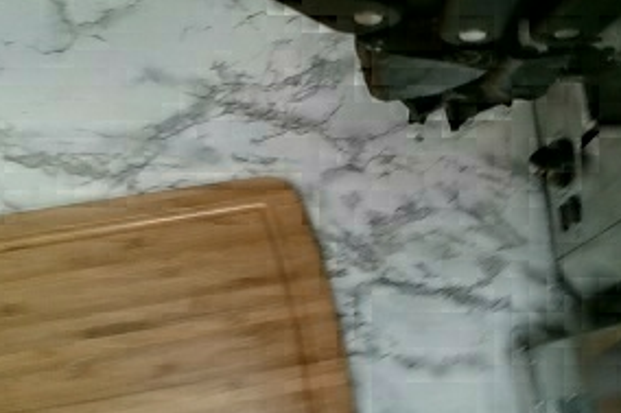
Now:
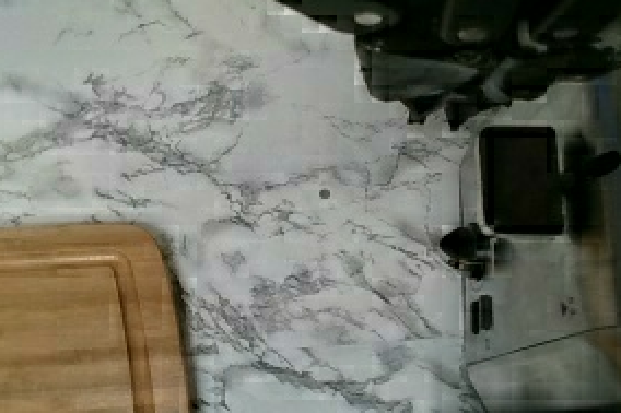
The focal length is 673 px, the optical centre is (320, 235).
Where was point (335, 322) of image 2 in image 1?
[440, 241]
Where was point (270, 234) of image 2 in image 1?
[378, 176]
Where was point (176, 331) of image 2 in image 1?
[317, 257]
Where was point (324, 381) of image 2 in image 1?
[437, 288]
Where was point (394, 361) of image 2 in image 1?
[493, 267]
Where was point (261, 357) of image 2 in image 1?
[383, 274]
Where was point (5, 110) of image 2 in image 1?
[148, 98]
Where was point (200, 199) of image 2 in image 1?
[317, 154]
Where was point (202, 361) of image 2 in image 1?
[336, 283]
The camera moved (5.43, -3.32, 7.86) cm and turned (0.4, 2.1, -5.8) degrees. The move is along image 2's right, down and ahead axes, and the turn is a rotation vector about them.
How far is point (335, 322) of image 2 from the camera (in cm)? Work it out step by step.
In image 1: (440, 241)
Lens distortion: small
With the camera's turn undone = (440, 241) rotated by (-0.4, -2.1, 5.8) degrees = (413, 256)
Shift in x = 413 − 335 = 78 px
Pixels from centre = 413 − 320 = 93 px
Depth = (focal length × move right − pixels from centre × move ahead) ÷ shift = (673 × 5.43 − 93 × 7.86) ÷ 78 = (3654.39 − 730.98) ÷ 78 = 2923.41 ÷ 78 = 37.5 cm
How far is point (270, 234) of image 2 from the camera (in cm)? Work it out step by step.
In image 1: (378, 176)
Lens distortion: small
With the camera's turn undone = (378, 176) rotated by (-0.4, -2.1, 5.8) degrees = (359, 186)
Shift in x = 359 − 270 = 89 px
Pixels from centre = 359 − 320 = 39 px
Depth = (focal length × move right − pixels from centre × move ahead) ÷ shift = (673 × 5.43 − 39 × 7.86) ÷ 89 = (3654.39 − 306.54) ÷ 89 = 3347.85 ÷ 89 = 37.6 cm
